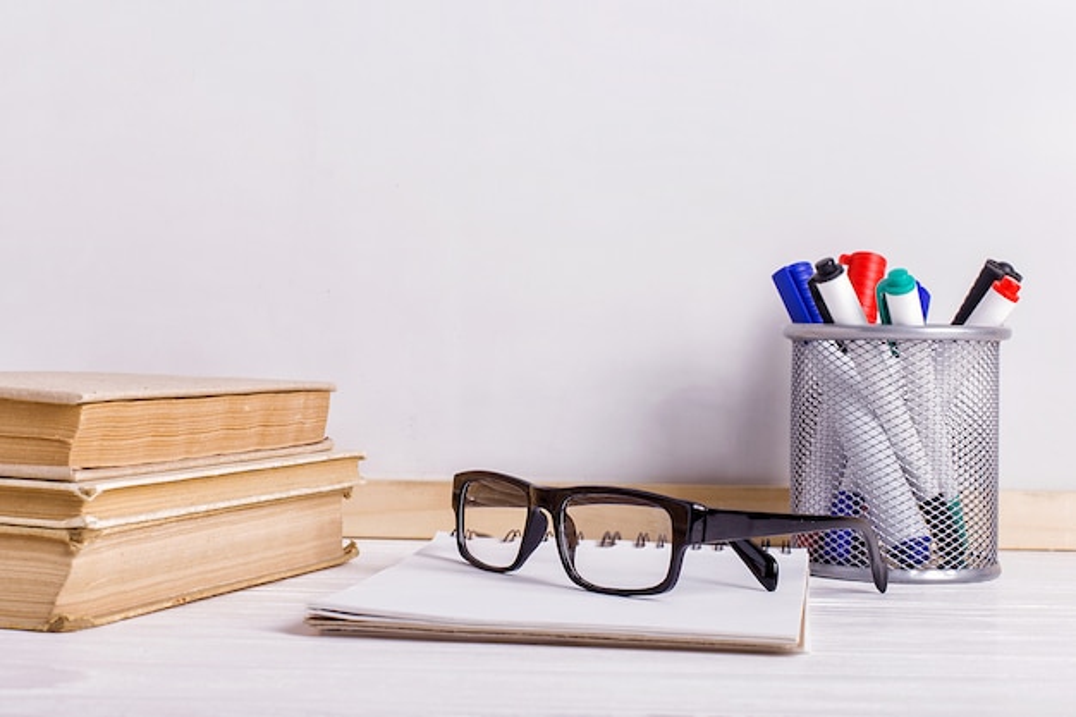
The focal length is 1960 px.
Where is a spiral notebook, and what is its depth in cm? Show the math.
Position in the image: (571, 609)
Opposite edges: (310, 606), (805, 609)
Apparent span = sqrt((805 - 310)**2 + (609 - 606)**2) = 495 px
Real span ~ 16.6 cm
Depth = focal length * real span / apparent span = 1960 * 16.6 / 495 = 65.7 cm
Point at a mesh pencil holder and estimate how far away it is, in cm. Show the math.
Position in the image: (898, 447)
Opposite edges: (874, 327), (925, 582)
Apparent span = sqrt((925 - 874)**2 + (582 - 327)**2) = 260 px
Real span ~ 10.1 cm
Depth = focal length * real span / apparent span = 1960 * 10.1 / 260 = 76.1 cm
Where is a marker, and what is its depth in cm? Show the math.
Position in the image: (874, 423)
Opposite edges: (829, 258), (911, 564)
Apparent span = sqrt((911 - 829)**2 + (564 - 258)**2) = 317 px
Real span ~ 12.3 cm
Depth = focal length * real span / apparent span = 1960 * 12.3 / 317 = 76.1 cm
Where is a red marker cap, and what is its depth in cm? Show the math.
Position in the image: (865, 279)
Opposite edges: (860, 251), (874, 322)
Apparent span = sqrt((874 - 860)**2 + (322 - 251)**2) = 72 px
Real span ~ 2.9 cm
Depth = focal length * real span / apparent span = 1960 * 2.9 / 72 = 78.9 cm
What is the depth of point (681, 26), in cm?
87.2
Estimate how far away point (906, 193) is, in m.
0.861
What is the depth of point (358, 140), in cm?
88.4
